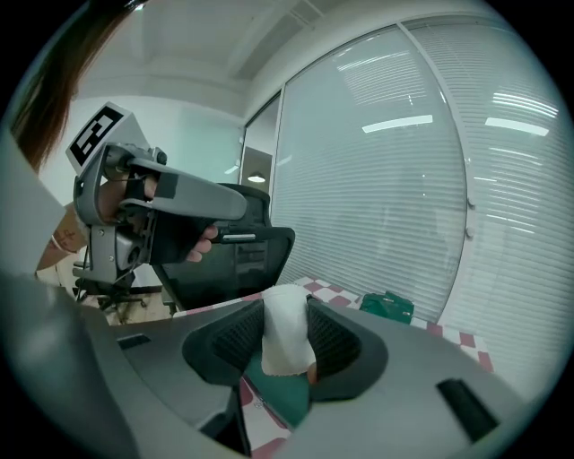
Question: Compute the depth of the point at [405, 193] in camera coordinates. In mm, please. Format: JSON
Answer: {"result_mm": 386}

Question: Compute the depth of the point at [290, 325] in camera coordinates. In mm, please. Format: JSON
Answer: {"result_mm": 98}

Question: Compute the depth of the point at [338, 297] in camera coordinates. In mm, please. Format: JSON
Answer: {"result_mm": 504}

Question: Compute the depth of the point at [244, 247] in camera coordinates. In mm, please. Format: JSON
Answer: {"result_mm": 454}

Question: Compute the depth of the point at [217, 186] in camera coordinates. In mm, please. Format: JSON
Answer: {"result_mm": 97}

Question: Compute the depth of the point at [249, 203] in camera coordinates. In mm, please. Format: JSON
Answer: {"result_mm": 435}

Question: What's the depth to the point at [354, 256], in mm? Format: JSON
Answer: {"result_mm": 546}

